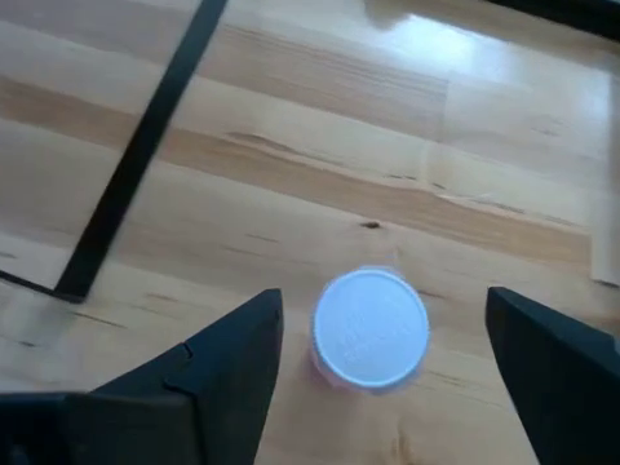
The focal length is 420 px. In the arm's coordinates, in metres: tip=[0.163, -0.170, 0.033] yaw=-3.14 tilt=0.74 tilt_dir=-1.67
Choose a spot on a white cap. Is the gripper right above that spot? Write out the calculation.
White cap: pixel (370, 331)
Spot straight below the gripper: (390, 304)
Offset right in the image: about -0.007 m
Offset up in the image: about -0.009 m
Image right, in the arm's axes = (cos(yaw), sin(yaw)) = (cos(-3.14), sin(-3.14)) = (-1.000, -0.002)
Image up, in the arm's axes = (-sin(yaw), cos(yaw)) = (0.002, -1.000)
Move = offset right * image right + offset up * image up = -0.007 * (-1.000, -0.002) + (-0.009) * (0.002, -1.000) = (0.007, 0.009) m
New position = tip + move = (0.163, -0.170) + (0.007, 0.009) = (0.170, -0.161) m
Length of the move = sqrt(0.007^2 + 0.009^2) = 0.011 m
Lined up (within 0.02 m)? 0.011 < 0.02, so yes
